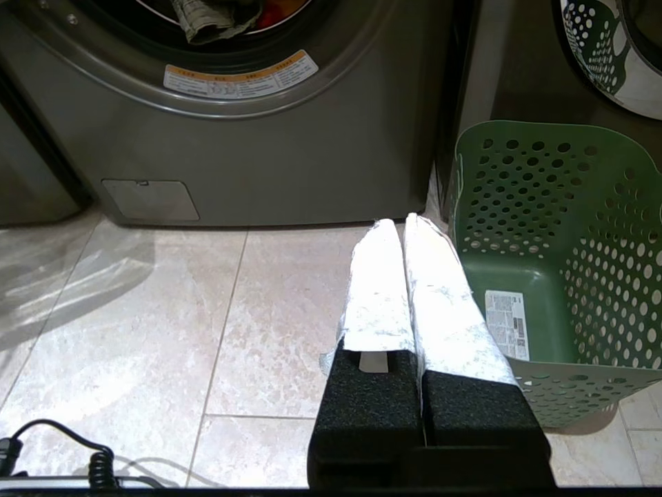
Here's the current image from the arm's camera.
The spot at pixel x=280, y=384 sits 0.741 m from the camera.
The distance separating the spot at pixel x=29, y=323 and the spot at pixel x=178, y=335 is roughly 0.282 m.
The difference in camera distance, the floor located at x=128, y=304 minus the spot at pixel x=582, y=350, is 0.151 m.
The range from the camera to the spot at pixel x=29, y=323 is 0.849 m.
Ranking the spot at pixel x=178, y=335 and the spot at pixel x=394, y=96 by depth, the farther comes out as the spot at pixel x=178, y=335.
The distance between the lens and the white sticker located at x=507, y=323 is 0.780 m.
